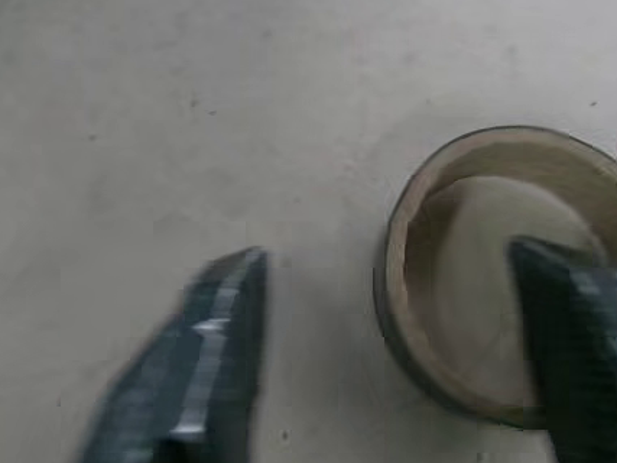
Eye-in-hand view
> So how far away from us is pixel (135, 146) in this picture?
11.6 centimetres
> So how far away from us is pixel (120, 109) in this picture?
11.8 centimetres
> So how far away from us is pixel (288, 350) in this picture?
10.4 centimetres
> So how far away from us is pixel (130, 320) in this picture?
10.7 centimetres
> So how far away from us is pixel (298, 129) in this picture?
11.6 centimetres
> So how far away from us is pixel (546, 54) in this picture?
12.0 centimetres
